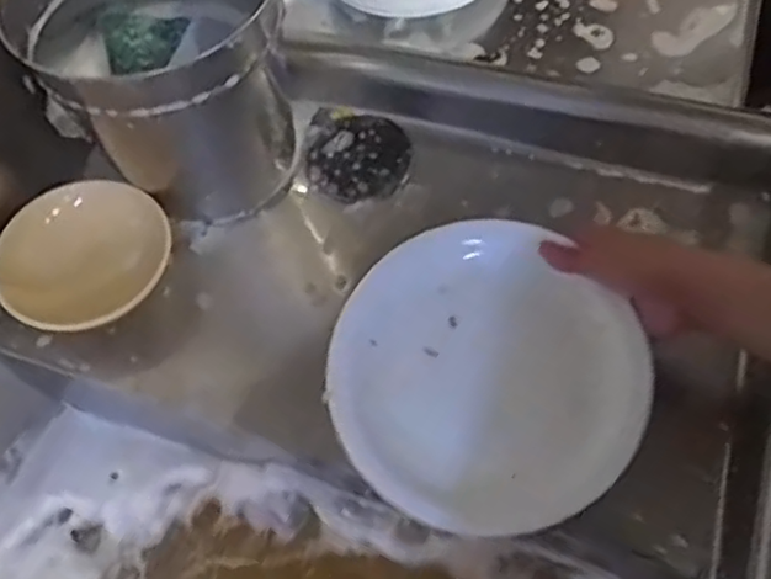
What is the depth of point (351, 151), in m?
0.72
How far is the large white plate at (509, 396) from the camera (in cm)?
57.8
